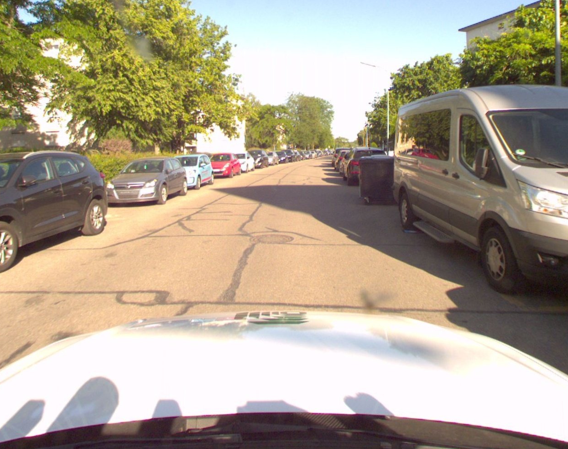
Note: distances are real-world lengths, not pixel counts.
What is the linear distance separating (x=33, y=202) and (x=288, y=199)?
8.17 metres

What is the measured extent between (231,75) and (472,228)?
140 feet

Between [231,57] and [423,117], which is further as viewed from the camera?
[231,57]

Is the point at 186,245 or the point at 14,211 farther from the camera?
the point at 186,245

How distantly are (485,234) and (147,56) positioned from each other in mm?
32236

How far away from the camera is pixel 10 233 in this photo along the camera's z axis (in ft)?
20.4

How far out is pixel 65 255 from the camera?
22.6 feet

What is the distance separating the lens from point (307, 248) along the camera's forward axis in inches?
276

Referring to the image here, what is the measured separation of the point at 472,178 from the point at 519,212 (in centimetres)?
95

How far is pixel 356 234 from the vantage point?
8.17m

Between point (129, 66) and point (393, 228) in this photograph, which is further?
point (129, 66)

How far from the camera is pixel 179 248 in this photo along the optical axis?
285 inches

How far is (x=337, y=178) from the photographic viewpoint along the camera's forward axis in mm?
23607

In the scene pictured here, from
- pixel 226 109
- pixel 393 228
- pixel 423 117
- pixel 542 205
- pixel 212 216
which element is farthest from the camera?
pixel 226 109

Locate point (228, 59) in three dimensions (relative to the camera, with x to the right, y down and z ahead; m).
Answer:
(-5.93, -17.33, 44.72)

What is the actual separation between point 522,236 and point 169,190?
37.0 feet

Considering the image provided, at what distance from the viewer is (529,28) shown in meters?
12.7

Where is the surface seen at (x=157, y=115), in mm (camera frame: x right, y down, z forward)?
(-9845, -8357, 33120)

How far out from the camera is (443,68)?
26.6m

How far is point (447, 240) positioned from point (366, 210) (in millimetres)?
4999

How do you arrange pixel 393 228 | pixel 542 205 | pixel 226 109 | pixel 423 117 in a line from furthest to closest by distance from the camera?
pixel 226 109 > pixel 393 228 > pixel 423 117 > pixel 542 205

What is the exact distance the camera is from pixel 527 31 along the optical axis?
12.5 meters

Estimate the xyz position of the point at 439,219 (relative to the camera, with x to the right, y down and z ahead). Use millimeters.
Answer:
(2283, -109, 6750)
